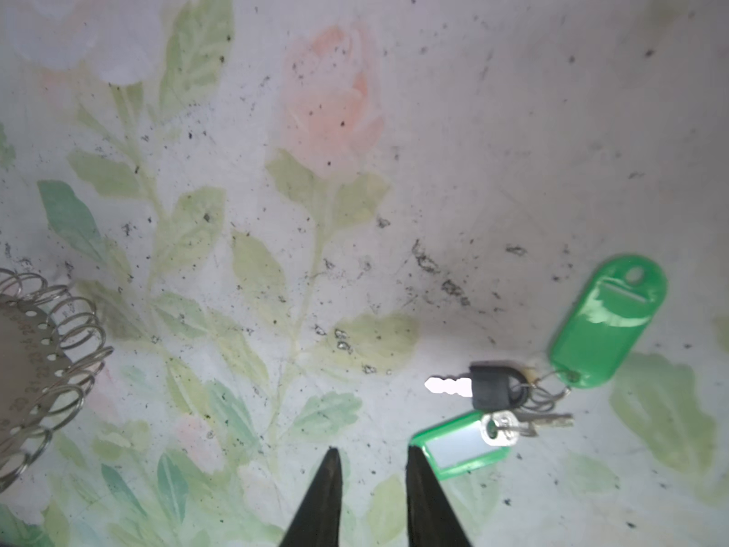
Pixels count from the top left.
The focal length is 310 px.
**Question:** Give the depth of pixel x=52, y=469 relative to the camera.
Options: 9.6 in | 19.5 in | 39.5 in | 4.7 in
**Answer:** 9.6 in

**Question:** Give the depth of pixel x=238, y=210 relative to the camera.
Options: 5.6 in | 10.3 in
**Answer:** 5.6 in

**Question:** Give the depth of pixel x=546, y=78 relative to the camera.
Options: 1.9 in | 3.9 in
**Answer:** 3.9 in

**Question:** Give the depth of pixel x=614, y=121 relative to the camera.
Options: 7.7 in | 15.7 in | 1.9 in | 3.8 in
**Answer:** 3.8 in

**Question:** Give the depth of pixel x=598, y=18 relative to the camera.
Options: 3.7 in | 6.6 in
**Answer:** 3.7 in

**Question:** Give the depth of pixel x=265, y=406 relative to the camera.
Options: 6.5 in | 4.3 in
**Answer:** 6.5 in

